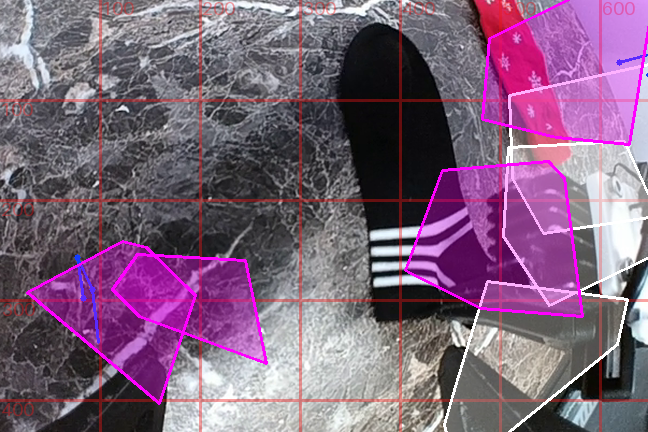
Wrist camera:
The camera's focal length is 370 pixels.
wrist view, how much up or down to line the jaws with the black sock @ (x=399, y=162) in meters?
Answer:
up by 0.014
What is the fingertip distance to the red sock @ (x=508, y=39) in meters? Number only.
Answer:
0.306
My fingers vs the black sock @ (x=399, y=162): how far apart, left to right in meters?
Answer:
right by 0.055
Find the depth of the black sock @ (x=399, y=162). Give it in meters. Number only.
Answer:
0.200
